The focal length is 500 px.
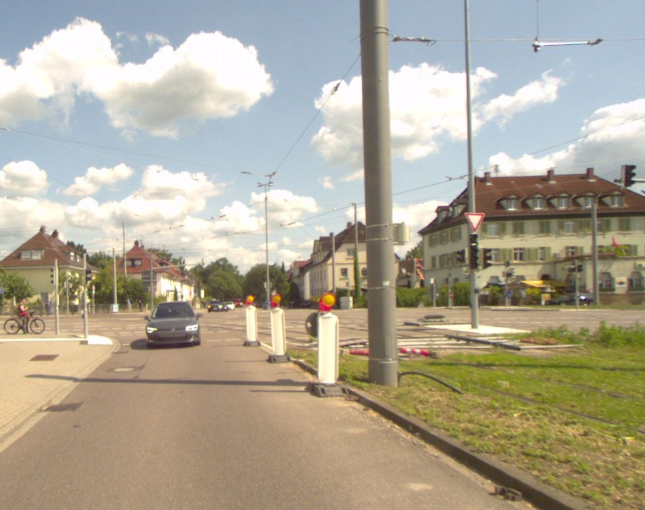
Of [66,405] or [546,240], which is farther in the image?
[546,240]

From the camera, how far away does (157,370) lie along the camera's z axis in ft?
35.3

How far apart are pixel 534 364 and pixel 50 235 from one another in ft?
210

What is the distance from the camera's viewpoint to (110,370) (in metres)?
10.9

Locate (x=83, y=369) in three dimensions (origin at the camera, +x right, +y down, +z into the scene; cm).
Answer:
(-579, 275, 1084)

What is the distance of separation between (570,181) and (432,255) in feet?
56.8

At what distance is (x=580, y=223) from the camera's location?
223 feet

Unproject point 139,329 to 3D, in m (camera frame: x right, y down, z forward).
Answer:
(-9.28, 3.71, 23.46)

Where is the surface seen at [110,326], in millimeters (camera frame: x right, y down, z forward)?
(-11969, 3924, 25757)

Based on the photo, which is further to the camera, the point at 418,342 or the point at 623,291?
the point at 623,291

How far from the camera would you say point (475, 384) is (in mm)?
9784

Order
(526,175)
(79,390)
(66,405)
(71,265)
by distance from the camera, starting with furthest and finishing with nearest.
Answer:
(526,175) > (71,265) > (79,390) > (66,405)

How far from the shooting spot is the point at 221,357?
1290cm

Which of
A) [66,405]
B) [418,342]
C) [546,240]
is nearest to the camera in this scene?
[66,405]

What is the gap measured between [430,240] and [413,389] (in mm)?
68348

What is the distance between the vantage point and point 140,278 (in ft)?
208

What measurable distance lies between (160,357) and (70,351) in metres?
3.63

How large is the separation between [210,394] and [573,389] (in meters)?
6.03

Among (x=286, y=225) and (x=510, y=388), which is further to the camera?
(x=286, y=225)

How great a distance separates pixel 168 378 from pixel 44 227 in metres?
61.1

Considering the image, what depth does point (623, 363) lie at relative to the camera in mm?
12882

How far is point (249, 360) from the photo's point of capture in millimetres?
12258

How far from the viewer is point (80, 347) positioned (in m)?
15.6
